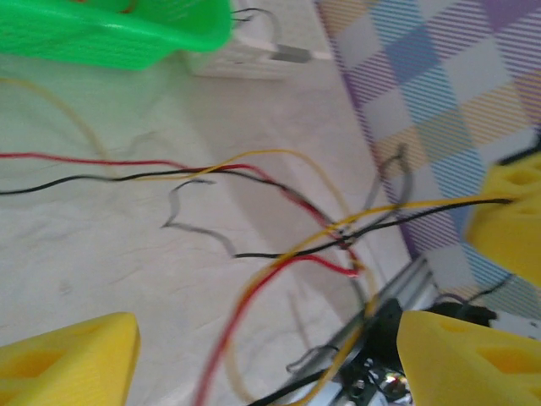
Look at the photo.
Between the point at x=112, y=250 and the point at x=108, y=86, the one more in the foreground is the point at x=112, y=250.
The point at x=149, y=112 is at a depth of 321 millimetres.
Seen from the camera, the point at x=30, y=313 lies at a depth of 210 millimetres.
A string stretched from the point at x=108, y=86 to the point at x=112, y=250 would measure 149 millimetres.
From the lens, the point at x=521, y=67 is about 564 millimetres away.
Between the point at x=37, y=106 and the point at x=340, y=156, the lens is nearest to the point at x=37, y=106.
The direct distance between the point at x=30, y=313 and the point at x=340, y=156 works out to 486 millimetres.
